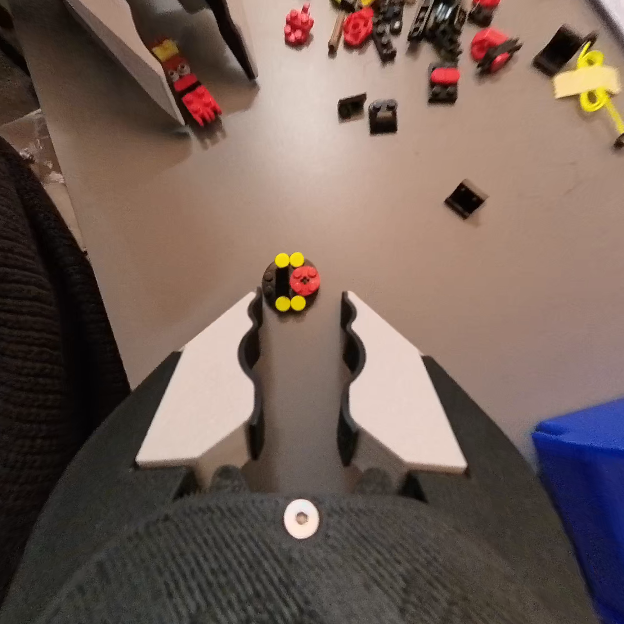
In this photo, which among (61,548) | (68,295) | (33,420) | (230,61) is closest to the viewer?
(61,548)

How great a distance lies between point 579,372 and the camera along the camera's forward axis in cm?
15.0

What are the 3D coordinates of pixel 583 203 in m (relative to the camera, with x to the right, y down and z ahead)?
(0.148, -0.059, 0.165)

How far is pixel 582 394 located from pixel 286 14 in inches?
11.17

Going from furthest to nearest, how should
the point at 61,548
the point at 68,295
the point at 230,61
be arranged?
the point at 230,61, the point at 68,295, the point at 61,548

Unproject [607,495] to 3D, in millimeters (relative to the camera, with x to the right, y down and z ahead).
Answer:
(95, 59, 95)

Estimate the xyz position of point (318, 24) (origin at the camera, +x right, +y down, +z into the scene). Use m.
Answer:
(0.004, -0.185, 0.191)

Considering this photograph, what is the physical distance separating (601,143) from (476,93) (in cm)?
7.5

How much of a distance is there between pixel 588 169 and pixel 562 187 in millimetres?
18

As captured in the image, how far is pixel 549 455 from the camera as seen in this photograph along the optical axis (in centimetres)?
11.3

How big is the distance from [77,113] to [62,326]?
0.146 meters

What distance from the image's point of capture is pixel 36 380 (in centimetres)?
12.4

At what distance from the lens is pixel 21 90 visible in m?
1.028

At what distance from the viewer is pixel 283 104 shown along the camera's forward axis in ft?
0.600

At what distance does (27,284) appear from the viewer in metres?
0.128

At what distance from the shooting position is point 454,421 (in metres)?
0.072

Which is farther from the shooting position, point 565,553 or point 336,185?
point 336,185

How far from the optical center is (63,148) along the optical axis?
18.3 cm

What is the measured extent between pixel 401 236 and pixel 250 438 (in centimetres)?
13.7

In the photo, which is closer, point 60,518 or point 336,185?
point 60,518

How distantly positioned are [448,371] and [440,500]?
10.7 cm

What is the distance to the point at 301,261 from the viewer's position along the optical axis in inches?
6.25

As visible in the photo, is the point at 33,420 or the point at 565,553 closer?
the point at 565,553
